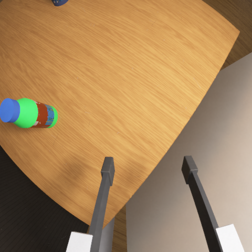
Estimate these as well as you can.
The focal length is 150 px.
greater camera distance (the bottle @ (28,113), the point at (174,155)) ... The point at (174,155)
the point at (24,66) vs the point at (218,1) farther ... The point at (218,1)
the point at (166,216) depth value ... 24 cm
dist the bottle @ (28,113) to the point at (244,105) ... 38 cm
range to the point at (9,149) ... 26 cm
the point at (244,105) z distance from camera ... 23 cm
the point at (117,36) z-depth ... 26 cm
